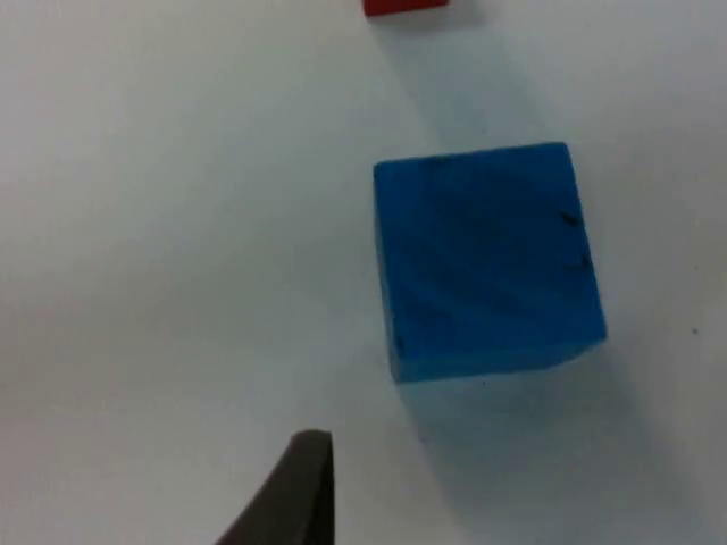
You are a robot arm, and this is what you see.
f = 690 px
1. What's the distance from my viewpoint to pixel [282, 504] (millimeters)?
Roughly 91mm.
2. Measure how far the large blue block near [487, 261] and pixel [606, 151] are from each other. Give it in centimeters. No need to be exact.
Roughly 9cm.
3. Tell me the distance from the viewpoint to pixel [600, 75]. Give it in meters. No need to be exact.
Roughly 0.22m.
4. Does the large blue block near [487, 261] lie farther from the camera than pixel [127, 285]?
Nope.
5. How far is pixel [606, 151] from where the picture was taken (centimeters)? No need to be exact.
Roughly 22cm.
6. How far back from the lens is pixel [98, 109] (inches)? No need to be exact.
Roughly 9in.
